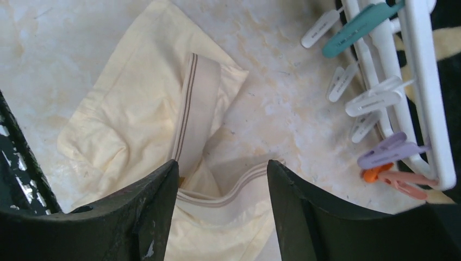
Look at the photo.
Q1. Suppose scene points in front of the lens get negative z values. Which object's z is the maximum of the two, the white clip at column 367, row 120 or the small clip at column 383, row 96?
[A] the small clip [B] the white clip
A1. A

Q2. In a depth map where nearer surfaces are rendered brighter, which of the small clip at column 383, row 96 or the white clip at column 367, row 120 would appear darker?
[A] the small clip [B] the white clip
A2. B

